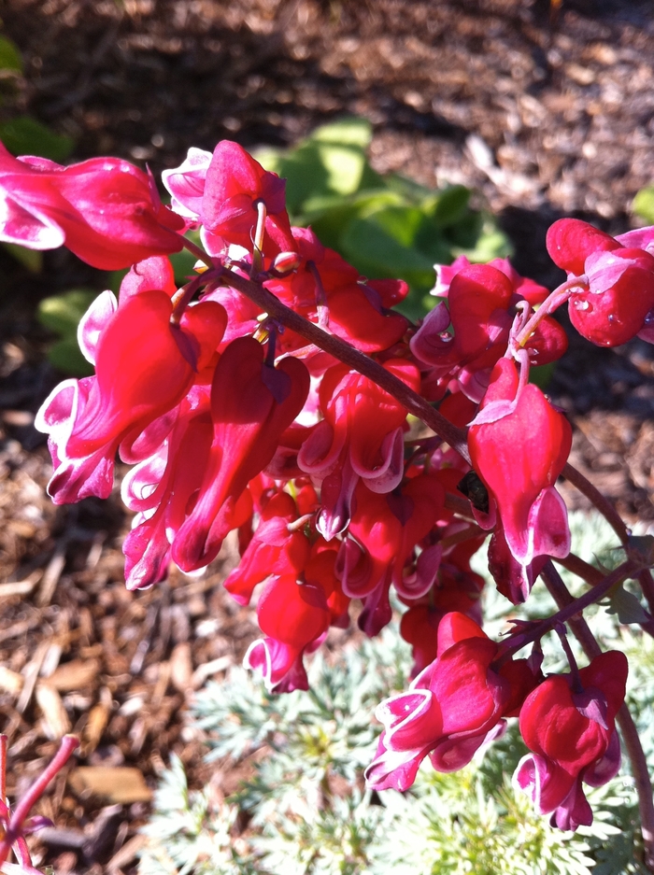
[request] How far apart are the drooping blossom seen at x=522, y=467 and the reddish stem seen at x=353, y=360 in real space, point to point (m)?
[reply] It's about 0.022 meters.
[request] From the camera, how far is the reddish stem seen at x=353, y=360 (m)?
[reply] 0.141 meters or so.
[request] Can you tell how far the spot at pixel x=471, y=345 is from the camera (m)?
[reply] Looks like 0.146 meters.
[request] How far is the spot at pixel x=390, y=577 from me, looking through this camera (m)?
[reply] That's 0.156 meters.
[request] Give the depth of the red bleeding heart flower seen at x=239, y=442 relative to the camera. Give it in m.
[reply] 0.137 meters or so.
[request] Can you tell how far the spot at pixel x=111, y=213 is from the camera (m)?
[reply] 0.132 meters or so.
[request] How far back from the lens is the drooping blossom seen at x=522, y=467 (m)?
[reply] Maybe 0.137 meters.
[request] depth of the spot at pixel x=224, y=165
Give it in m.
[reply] Looks like 0.139 meters.
